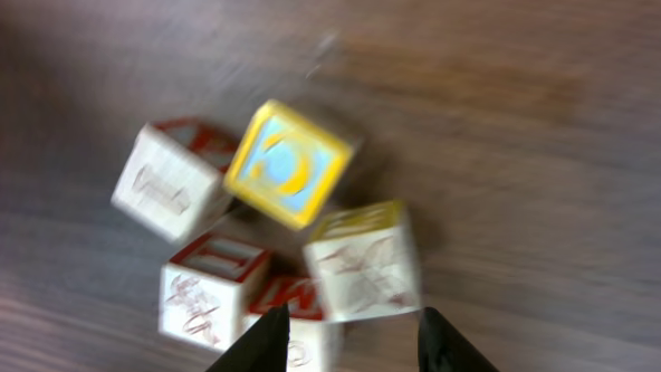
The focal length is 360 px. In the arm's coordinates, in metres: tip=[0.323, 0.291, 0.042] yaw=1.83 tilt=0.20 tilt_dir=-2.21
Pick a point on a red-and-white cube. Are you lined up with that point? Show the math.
Red-and-white cube: pixel (316, 333)
Spot straight below the gripper: (361, 285)
Offset right in the picture ≈ -0.016 m
Offset up in the picture ≈ -0.020 m
Picture right, in the arm's axes = (cos(yaw), sin(yaw)) = (cos(1.83), sin(1.83)) = (-0.256, 0.967)
Picture up, in the arm's axes = (-sin(yaw), cos(yaw)) = (-0.967, -0.256)
Move = offset right × picture right + offset up × picture up = -0.016 × (-0.256, 0.967) + (-0.020) × (-0.967, -0.256) = (0.023, -0.010) m
Goal = tip + move = (0.323, 0.291) + (0.023, -0.010) = (0.346, 0.281) m
Distance to move = √(0.023² + (-0.010)²) = 0.025 m
Lined up (within 0.02 m)? 0.025 ≥ 0.02, so no
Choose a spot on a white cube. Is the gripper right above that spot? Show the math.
White cube: pixel (214, 272)
Spot straight below the gripper: (361, 285)
Offset right in the picture ≈ -0.052 m
Offset up in the picture ≈ -0.002 m
Picture right, in the arm's axes = (cos(yaw), sin(yaw)) = (cos(1.83), sin(1.83)) = (-0.256, 0.967)
Picture up, in the arm's axes = (-sin(yaw), cos(yaw)) = (-0.967, -0.256)
Move = offset right × picture right + offset up × picture up = -0.052 × (-0.256, 0.967) + (-0.002) × (-0.967, -0.256) = (0.015, -0.050) m
Goal = tip + move = (0.323, 0.291) + (0.015, -0.050) = (0.338, 0.241) m
Distance to move = √(0.015² + (-0.050)²) = 0.052 m
Lined up (within 0.02 m)? 0.052 ≥ 0.02, so no
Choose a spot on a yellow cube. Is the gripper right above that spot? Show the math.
Yellow cube: pixel (291, 160)
Spot straight below the gripper: (361, 285)
Offset right in the picture ≈ -0.021 m
Offset up in the picture ≈ 0.040 m
Picture right, in the arm's axes = (cos(yaw), sin(yaw)) = (cos(1.83), sin(1.83)) = (-0.256, 0.967)
Picture up, in the arm's axes = (-sin(yaw), cos(yaw)) = (-0.967, -0.256)
Move = offset right × picture right + offset up × picture up = -0.021 × (-0.256, 0.967) + 0.040 × (-0.967, -0.256) = (-0.033, -0.031) m
Goal = tip + move = (0.323, 0.291) + (-0.033, -0.031) = (0.290, 0.260) m
Distance to move = √((-0.033)² + (-0.031)²) = 0.045 m
Lined up (within 0.02 m)? 0.045 ≥ 0.02, so no
